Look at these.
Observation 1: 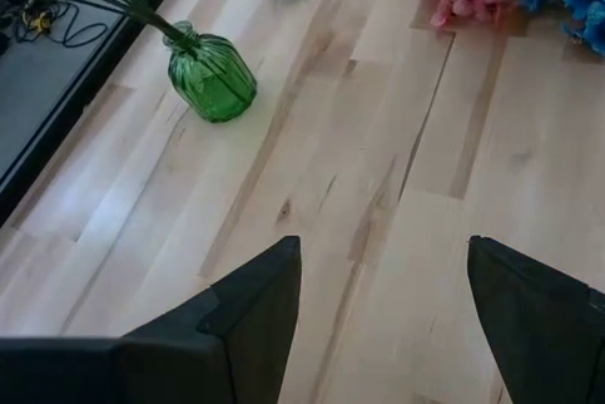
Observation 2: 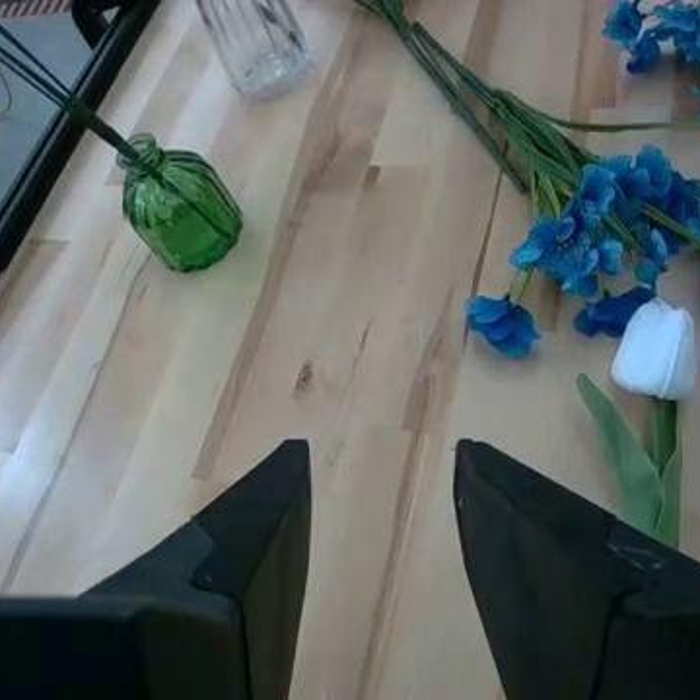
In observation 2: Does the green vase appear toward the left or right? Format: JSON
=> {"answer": "left"}
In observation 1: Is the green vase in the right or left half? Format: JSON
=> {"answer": "left"}
